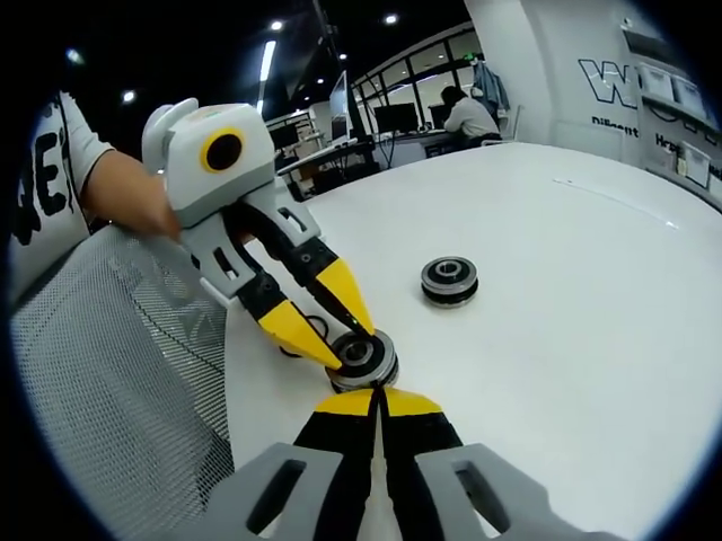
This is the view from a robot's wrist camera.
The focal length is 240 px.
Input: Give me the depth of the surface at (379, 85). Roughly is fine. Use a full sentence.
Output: Along the camera's viewing axis, the surface at (379, 85) is 362 centimeters out.
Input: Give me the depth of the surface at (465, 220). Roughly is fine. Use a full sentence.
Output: Along the camera's viewing axis, the surface at (465, 220) is 28 centimeters out.
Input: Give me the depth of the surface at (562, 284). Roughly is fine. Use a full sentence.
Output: Along the camera's viewing axis, the surface at (562, 284) is 15 centimeters out.
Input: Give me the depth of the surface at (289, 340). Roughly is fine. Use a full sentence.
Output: Along the camera's viewing axis, the surface at (289, 340) is 11 centimeters out.
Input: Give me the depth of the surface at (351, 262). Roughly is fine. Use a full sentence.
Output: Along the camera's viewing axis, the surface at (351, 262) is 26 centimeters out.
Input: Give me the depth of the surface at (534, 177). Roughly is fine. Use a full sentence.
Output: Along the camera's viewing axis, the surface at (534, 177) is 37 centimeters out.
